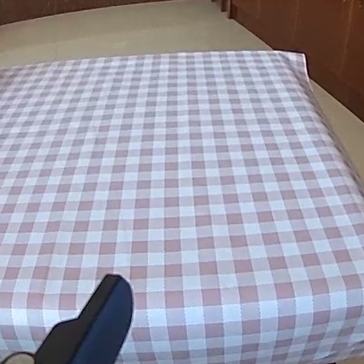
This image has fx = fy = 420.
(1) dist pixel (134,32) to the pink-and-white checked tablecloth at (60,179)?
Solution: 78.0 in
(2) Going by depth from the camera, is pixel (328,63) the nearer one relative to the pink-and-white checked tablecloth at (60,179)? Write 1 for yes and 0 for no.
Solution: 0
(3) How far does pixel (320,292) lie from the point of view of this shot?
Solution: 12.1 in
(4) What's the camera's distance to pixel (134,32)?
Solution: 87.7 in
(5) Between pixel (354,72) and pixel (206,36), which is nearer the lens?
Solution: Pixel (354,72)
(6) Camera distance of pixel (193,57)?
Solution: 27.3 in
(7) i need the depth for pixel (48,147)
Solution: 19.4 in
